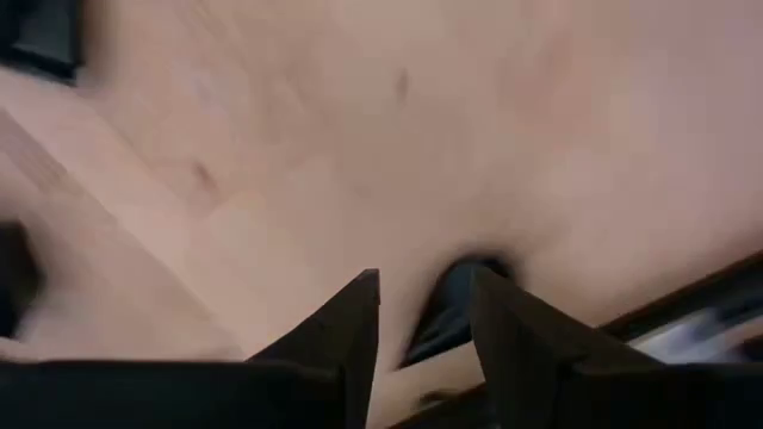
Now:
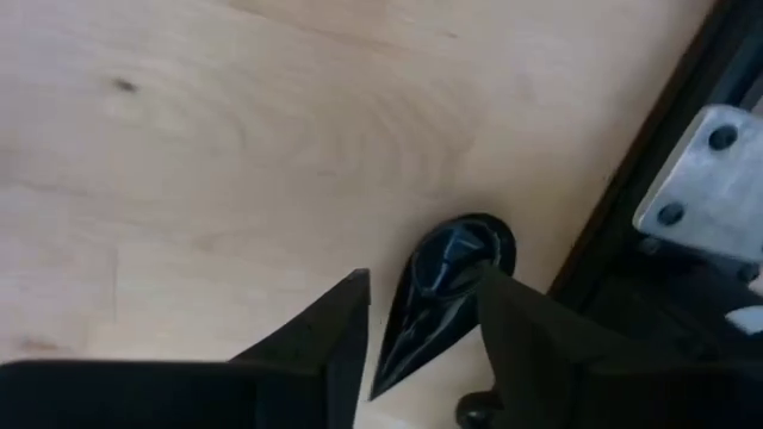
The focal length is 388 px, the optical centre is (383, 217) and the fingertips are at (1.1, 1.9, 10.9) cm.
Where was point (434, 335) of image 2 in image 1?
[445, 335]
